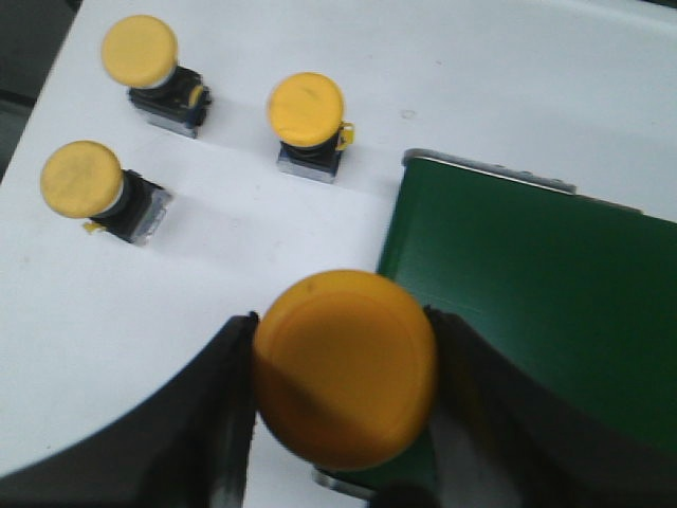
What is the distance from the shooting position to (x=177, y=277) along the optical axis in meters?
0.312

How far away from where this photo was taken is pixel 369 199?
1.049ft

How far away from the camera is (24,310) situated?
310 millimetres

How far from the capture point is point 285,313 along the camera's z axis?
0.107 meters

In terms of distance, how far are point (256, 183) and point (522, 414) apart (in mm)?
264

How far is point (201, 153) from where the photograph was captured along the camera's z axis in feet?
1.076

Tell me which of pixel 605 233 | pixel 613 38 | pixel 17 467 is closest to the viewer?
pixel 605 233

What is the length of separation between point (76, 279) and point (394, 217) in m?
0.197

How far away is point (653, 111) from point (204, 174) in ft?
0.931

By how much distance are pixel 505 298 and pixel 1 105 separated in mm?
1250

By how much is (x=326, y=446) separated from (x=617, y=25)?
1.143 feet

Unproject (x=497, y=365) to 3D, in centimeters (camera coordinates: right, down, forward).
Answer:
(2.9, 2.4, 9.4)

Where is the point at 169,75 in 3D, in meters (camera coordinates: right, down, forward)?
(-0.088, -0.080, 0.270)

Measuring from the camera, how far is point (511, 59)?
0.337 m

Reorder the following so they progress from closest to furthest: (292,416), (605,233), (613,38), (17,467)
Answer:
(292,416) < (605,233) < (17,467) < (613,38)

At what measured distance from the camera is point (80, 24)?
0.349m

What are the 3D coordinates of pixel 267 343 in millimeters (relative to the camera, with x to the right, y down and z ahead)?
(-15, 23, 107)

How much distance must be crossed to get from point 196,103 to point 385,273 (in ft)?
0.504

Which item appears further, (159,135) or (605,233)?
(159,135)

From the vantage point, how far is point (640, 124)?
1.070 feet

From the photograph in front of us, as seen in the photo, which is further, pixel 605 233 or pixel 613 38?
pixel 613 38

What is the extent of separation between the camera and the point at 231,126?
1.088 ft

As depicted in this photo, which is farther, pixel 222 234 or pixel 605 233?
pixel 222 234
